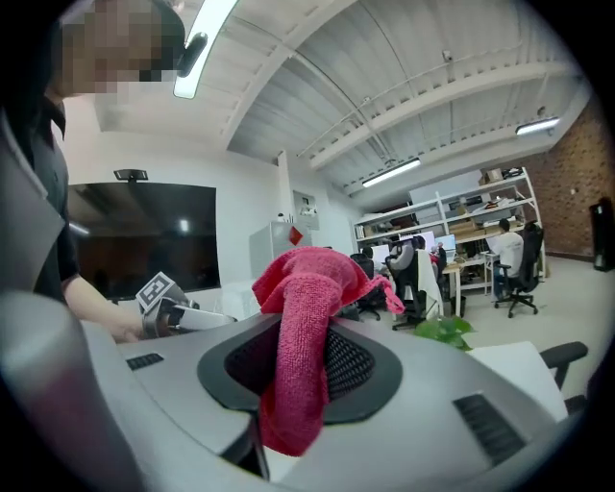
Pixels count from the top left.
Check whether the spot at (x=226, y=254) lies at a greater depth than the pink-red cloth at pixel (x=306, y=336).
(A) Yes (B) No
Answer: A
